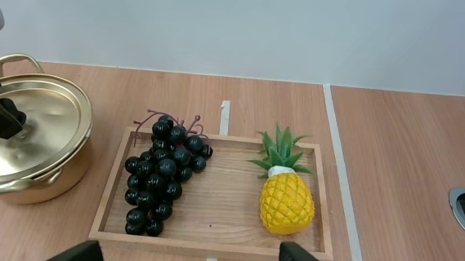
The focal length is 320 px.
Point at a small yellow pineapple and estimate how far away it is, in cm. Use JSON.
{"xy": [285, 201], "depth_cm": 32.7}
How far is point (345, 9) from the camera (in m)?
0.425
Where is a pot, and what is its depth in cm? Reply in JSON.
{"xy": [31, 167], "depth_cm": 32.5}
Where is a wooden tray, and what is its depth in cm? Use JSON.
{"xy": [214, 223], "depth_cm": 37.0}
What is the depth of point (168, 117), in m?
0.401
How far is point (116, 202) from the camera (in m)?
0.380
